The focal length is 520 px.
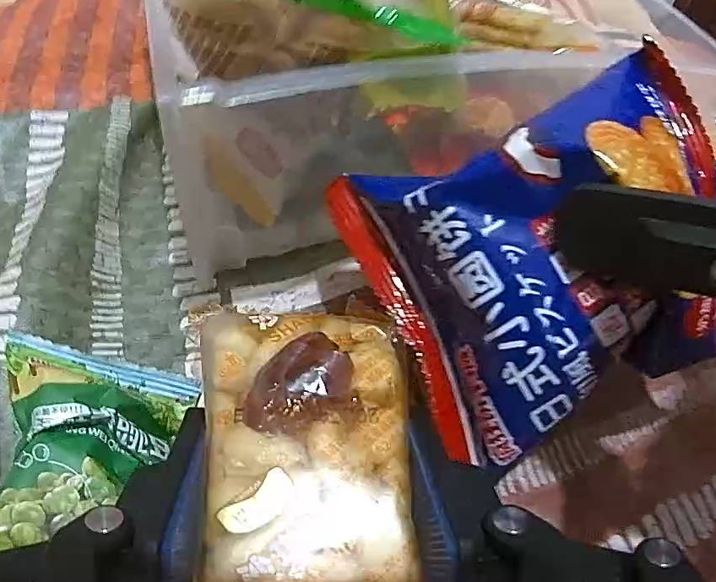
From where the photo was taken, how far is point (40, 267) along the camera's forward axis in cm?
14.6

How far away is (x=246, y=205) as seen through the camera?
147 millimetres

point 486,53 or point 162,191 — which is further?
point 162,191

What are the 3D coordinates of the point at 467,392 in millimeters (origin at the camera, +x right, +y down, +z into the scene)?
(25, 23, 117)

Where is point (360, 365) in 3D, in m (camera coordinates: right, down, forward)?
(0.001, 0.016, 0.114)

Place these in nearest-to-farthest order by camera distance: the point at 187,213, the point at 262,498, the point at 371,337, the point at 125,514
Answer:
1. the point at 125,514
2. the point at 262,498
3. the point at 371,337
4. the point at 187,213

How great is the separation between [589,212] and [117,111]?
7.38 inches

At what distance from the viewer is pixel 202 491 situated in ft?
0.300

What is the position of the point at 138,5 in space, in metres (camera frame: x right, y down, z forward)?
(-0.119, -0.160, 0.238)

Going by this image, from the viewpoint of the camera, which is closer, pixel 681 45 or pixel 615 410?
pixel 615 410

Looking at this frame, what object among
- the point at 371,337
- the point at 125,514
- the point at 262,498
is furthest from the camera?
the point at 371,337

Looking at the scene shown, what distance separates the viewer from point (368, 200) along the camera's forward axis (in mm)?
125

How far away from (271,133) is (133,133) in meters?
0.099

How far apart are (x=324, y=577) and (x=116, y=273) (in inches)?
4.89

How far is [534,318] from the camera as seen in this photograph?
0.108m

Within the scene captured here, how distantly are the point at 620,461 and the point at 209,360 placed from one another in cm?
12.1

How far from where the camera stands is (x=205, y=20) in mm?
104

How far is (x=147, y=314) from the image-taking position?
0.161 metres

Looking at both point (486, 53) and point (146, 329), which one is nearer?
point (486, 53)

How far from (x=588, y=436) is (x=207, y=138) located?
13.4 cm

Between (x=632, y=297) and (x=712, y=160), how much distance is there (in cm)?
4.4

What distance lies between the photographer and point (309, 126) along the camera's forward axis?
0.417ft

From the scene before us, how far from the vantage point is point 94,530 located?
6.8 cm
